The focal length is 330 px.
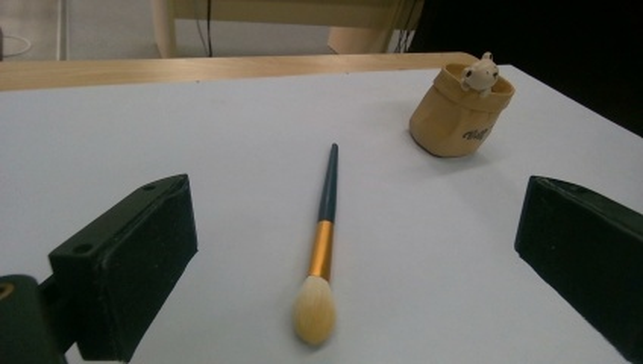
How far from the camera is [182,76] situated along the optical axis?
39.1cm

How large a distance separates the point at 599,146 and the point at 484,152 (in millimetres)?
212

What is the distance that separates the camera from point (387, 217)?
265 millimetres

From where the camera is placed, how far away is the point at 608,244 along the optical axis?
67 mm

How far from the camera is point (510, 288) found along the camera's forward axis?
23.8 cm

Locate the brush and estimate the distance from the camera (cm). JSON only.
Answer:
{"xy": [323, 247], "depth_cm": 21.5}

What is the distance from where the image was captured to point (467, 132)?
32.1 cm

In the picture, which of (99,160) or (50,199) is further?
(99,160)

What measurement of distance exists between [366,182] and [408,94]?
0.207 m

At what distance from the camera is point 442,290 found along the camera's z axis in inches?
8.83

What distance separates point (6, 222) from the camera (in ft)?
0.639

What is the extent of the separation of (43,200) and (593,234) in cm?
27.6

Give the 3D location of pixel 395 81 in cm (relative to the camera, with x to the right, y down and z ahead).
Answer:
(10.4, -14.4, 46.7)

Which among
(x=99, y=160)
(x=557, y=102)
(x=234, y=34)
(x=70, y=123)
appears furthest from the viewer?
(x=234, y=34)

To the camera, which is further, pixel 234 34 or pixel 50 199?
pixel 234 34

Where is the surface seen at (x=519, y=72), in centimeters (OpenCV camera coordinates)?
(37.4, -20.9, 61.8)

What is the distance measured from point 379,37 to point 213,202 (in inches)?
72.84

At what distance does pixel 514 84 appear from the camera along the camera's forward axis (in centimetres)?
56.3
